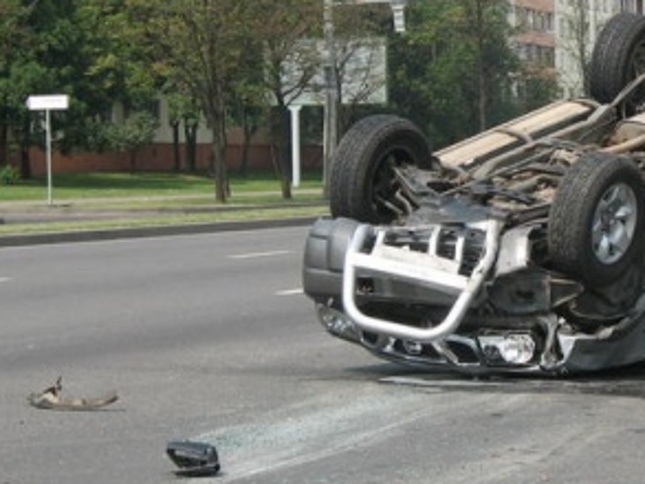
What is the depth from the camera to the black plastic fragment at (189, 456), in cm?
741.4
